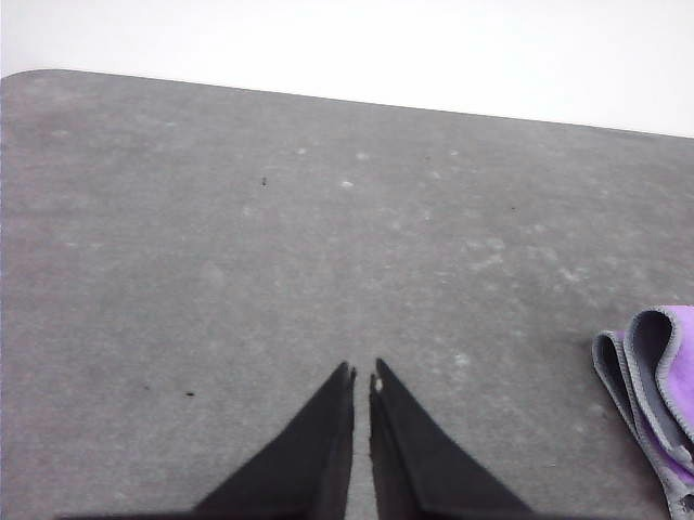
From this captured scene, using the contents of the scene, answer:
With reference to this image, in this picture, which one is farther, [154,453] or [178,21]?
[178,21]

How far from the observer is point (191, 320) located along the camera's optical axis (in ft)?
0.971

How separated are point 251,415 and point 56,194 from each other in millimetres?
274

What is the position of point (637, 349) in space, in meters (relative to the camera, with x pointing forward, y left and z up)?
(0.284, -0.158, -0.052)

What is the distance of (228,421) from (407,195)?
0.293 m

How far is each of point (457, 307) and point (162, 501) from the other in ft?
0.690

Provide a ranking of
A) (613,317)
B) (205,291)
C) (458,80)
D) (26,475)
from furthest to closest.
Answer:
(458,80) > (613,317) > (205,291) > (26,475)

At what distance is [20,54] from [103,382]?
2.000 ft

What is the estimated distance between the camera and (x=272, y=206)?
0.424 m

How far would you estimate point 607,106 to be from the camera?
2.351 ft

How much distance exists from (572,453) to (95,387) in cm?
24.1

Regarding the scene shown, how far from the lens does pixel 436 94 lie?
70.0 centimetres

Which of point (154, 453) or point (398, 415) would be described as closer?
point (398, 415)

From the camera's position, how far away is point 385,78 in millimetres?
685

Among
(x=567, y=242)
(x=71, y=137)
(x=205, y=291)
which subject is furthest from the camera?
(x=71, y=137)

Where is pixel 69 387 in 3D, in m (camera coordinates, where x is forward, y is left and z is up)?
(0.246, 0.144, -0.064)

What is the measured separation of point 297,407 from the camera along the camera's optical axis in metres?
0.252

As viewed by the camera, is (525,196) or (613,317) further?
(525,196)

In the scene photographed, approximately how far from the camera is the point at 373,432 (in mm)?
110

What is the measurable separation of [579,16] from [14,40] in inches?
29.04

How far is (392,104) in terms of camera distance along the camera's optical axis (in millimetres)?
706

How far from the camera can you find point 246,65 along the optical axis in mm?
669

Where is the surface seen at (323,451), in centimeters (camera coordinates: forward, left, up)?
(8.3, 0.6, -3.2)
